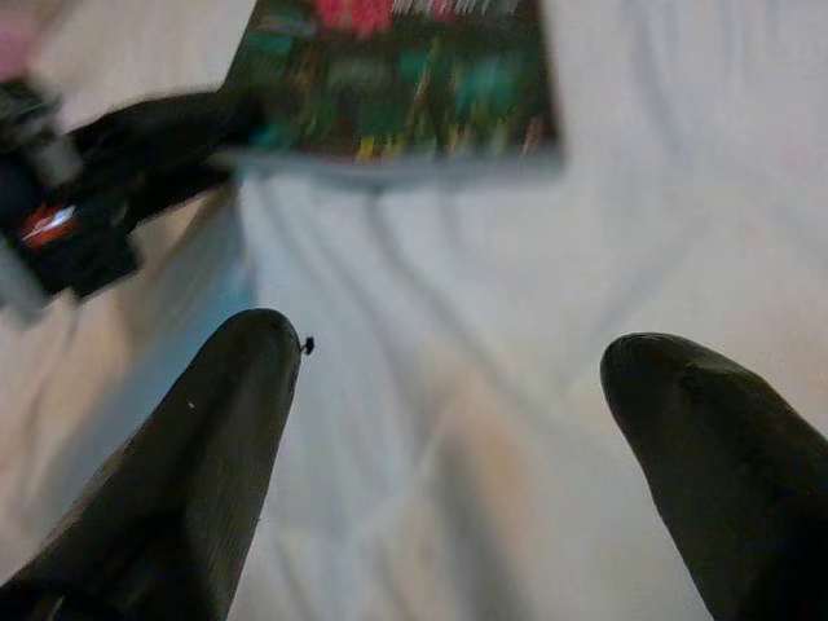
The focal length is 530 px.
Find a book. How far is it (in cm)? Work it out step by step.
Location: (404, 83)
Edges: (232, 85), (550, 85)
Span in the image = 550 - 232 = 318 px
Actual span ≈ 13.2 cm
Depth = focal length * actual span / span in the image = 530 * 13.2 / 318 = 22.0 cm
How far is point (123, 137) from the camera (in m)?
0.167
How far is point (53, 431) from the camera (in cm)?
24.4
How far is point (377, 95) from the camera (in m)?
0.222
